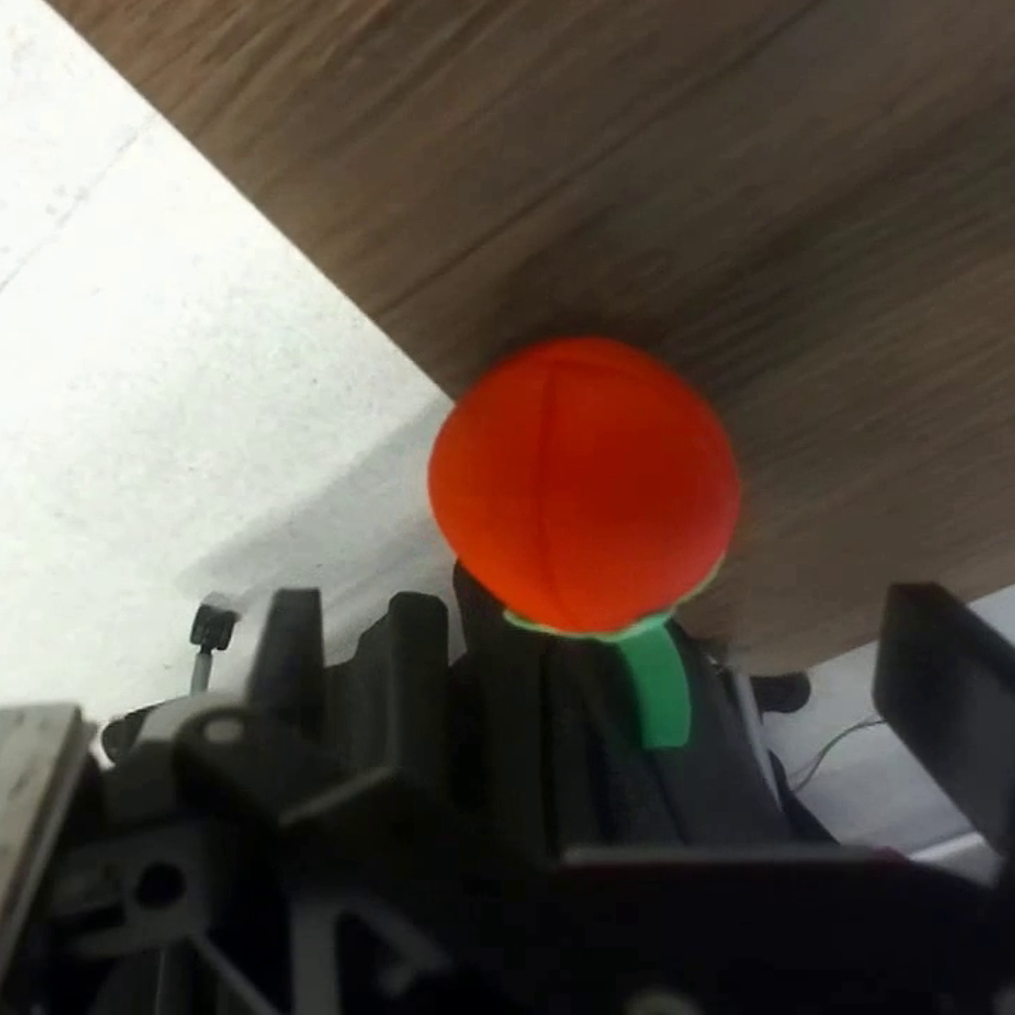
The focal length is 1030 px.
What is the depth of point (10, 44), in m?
0.848
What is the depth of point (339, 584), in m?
1.329
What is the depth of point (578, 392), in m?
0.171
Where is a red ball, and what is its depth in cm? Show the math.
Location: (585, 481)
Opposite edges: (481, 379), (694, 593)
Size in pixels = √((694 − 481)² + (593 − 379)²) = 302 px
Physical size ≈ 5.2 cm
Distance from the camera = focal length × physical size / size in pixels = 1030 × 5.2 / 302 = 17.7 cm
